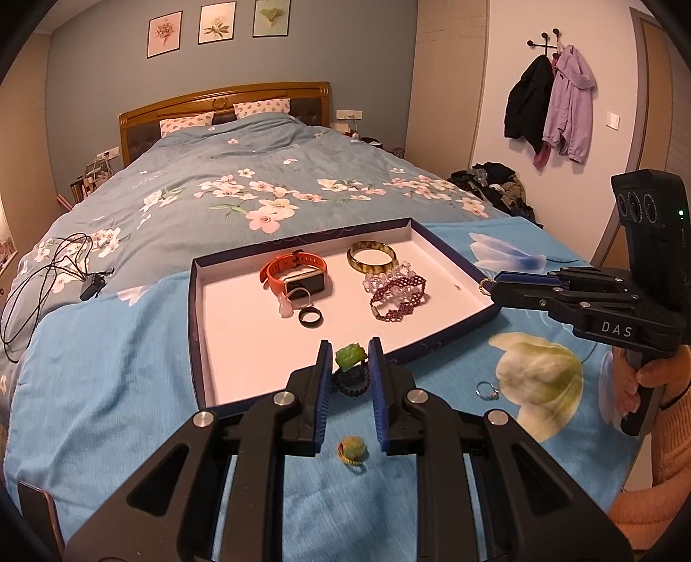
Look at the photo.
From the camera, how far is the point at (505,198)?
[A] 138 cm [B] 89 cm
A
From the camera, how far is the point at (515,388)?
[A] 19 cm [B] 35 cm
A
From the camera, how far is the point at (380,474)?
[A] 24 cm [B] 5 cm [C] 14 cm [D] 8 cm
C
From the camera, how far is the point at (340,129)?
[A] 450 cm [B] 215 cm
B
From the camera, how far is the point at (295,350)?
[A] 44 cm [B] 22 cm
B
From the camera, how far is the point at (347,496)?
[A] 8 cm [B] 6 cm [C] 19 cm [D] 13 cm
D
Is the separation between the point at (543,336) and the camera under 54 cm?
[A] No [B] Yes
B
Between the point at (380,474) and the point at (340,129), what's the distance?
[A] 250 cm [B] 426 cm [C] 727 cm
A
